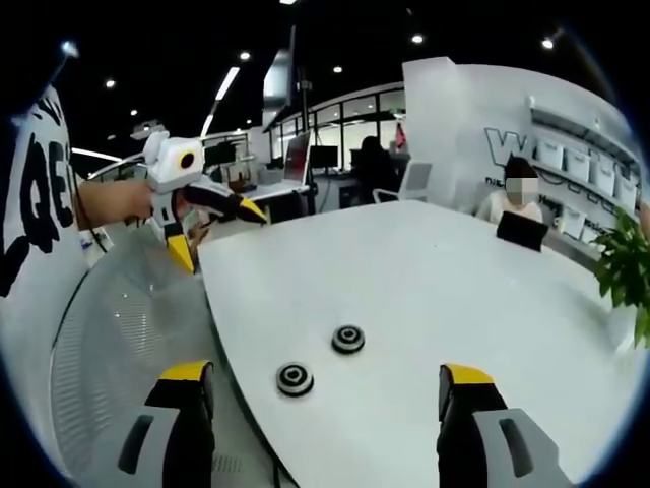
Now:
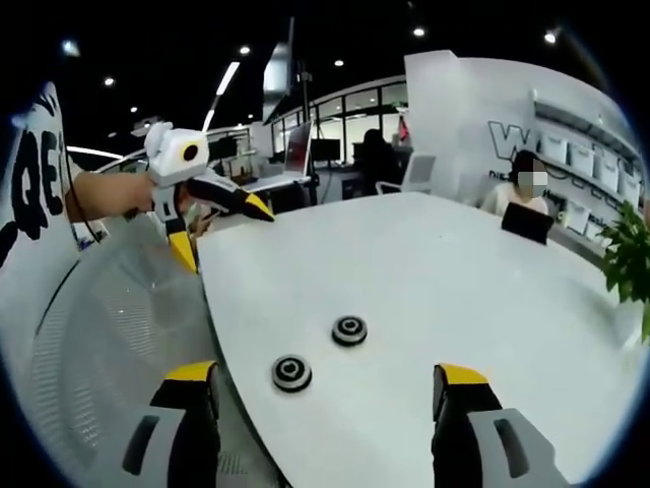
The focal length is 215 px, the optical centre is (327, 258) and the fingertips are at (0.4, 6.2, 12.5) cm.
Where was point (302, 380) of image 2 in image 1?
[305, 385]
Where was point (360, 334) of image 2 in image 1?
[358, 343]
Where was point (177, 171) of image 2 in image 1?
[174, 178]
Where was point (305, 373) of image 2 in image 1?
[307, 379]
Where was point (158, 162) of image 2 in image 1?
[157, 169]
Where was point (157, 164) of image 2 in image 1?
[156, 171]
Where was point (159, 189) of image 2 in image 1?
[158, 195]
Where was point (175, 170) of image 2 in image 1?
[172, 177]
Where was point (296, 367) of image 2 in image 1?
[299, 373]
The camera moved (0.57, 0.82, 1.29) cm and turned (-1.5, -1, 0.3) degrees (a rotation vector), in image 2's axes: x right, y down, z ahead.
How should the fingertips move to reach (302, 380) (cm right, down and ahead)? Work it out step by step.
Same point in image 1: (305, 385)
Lens distortion: too large to triangulate
Depth ≈ 19.0 cm
Right of the camera ≈ -2.5 cm
Down from the camera ≈ 12.3 cm
Offset = (right, down, depth) - fingertips = (-2.5, 12.3, 19.0) - (0.4, 6.2, 12.5) = (-2.9, 6.1, 6.5) cm
Between the fingers? no
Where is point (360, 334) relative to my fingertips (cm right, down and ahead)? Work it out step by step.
Same point in image 1: (358, 343)
Lens distortion: small
Corrected for the turn = (358, 343) rotated by (1.5, 1, -0.3) degrees = (362, 337)
Disparity in y = 337 - 334 = 3 px, too small to triangulate
Depth ≈ 24.3 cm
Right of the camera ≈ 3.9 cm
Down from the camera ≈ 9.1 cm
Offset = (right, down, depth) - fingertips = (3.9, 9.1, 24.3) - (0.4, 6.2, 12.5) = (3.5, 2.9, 11.8) cm
Between the fingers? no
